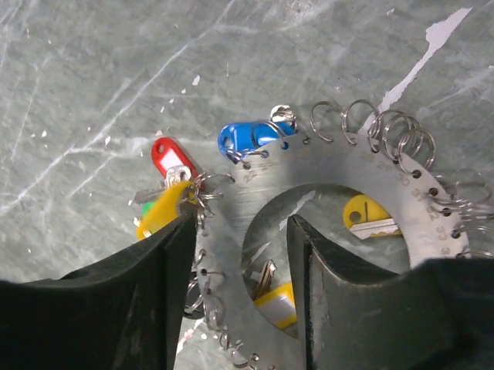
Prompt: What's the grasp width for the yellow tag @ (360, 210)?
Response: The yellow tag @ (360, 210) is approximately 0.019 m in width.

